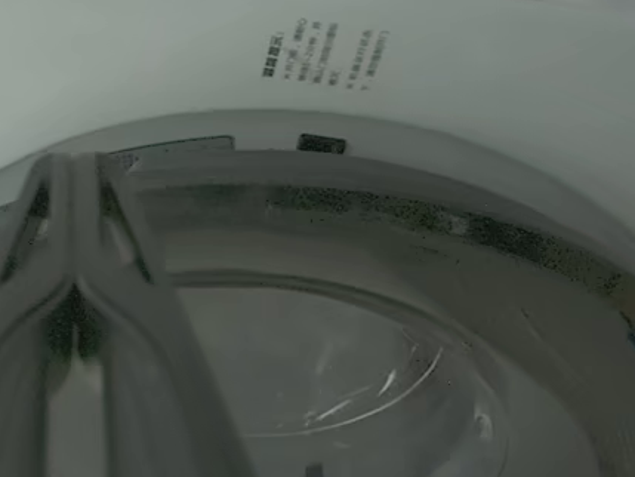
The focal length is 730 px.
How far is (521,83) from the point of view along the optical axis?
1.127 ft

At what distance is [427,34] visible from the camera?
0.322m

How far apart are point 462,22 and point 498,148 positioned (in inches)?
2.64

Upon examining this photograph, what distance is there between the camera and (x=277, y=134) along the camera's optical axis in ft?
1.061

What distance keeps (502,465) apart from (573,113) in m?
0.234

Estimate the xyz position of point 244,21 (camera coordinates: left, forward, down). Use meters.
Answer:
(0.028, 0.306, -0.091)

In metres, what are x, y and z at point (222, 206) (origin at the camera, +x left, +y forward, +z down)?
(0.038, 0.312, -0.013)

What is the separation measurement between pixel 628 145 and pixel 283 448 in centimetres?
33.1

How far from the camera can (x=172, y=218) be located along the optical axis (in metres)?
0.316

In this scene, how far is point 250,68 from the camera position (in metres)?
0.322

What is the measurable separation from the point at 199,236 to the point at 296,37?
9.6 cm

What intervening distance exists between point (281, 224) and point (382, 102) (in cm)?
7.1

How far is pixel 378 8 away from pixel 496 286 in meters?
0.129

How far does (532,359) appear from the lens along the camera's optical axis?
40.0cm

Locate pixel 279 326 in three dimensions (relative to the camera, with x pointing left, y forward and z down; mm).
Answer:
(26, 503, 56)

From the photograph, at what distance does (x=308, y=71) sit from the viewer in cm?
32.6

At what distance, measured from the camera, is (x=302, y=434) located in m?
0.589

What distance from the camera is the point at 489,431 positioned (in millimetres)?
512
